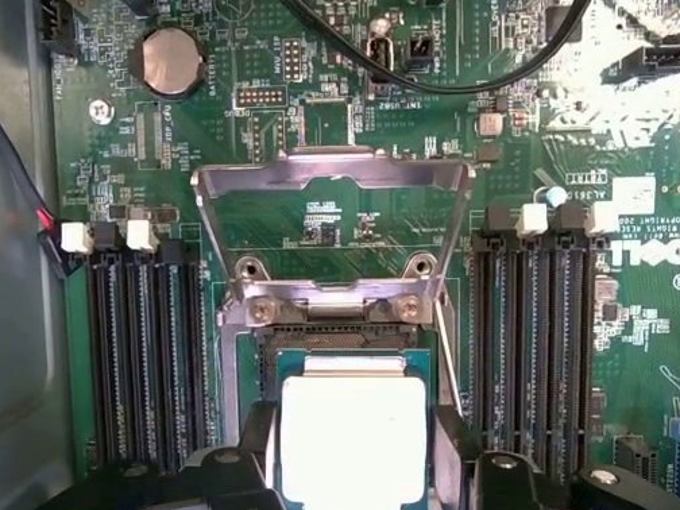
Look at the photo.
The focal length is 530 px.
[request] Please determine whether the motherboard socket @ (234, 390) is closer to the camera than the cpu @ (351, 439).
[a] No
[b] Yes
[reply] a
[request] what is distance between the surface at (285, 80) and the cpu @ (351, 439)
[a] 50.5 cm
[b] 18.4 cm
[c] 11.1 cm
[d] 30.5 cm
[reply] c
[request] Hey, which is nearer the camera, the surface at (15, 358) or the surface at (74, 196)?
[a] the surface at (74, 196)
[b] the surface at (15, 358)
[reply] b
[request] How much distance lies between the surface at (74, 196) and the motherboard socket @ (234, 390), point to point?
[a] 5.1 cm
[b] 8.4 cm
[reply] b
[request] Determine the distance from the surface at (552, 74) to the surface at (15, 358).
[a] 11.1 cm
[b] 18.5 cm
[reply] b
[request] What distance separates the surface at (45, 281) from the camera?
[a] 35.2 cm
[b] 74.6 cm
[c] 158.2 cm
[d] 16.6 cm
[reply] d
